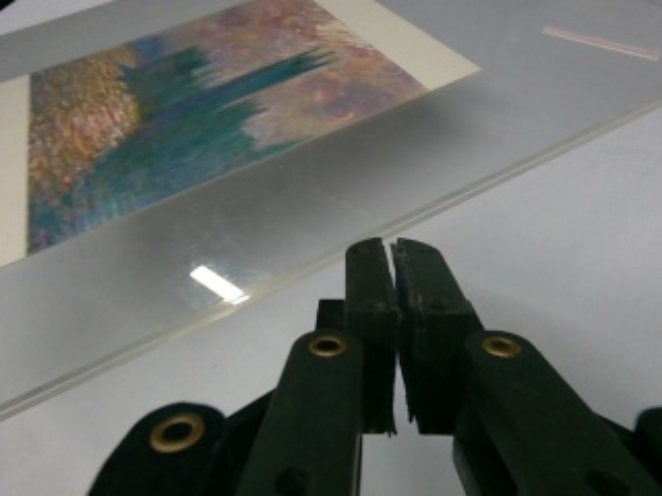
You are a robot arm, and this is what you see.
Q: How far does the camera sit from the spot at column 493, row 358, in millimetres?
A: around 67 millimetres
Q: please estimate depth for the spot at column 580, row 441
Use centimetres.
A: around 5.1 centimetres
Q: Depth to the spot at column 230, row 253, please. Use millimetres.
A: around 194 millimetres
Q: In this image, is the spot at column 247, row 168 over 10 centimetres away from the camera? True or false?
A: true
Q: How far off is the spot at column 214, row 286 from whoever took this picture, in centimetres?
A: around 18.5 centimetres
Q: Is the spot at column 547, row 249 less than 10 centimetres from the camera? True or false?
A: false
